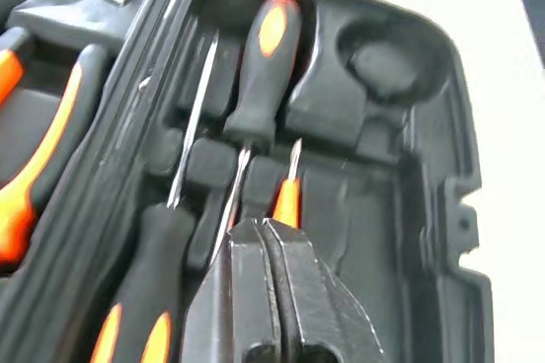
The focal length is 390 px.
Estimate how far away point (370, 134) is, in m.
0.184
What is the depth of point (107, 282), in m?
0.128
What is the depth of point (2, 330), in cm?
11.3
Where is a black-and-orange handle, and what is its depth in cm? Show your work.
Location: (275, 29)
Edge pixels: (242, 64), (289, 76)
Apparent size = √((289 - 242)² + (76 - 64)²) = 49 px
Real size ≈ 2.2 cm
Depth = focal length × real size / apparent size = 390 × 2.2 / 49 = 17.5 cm
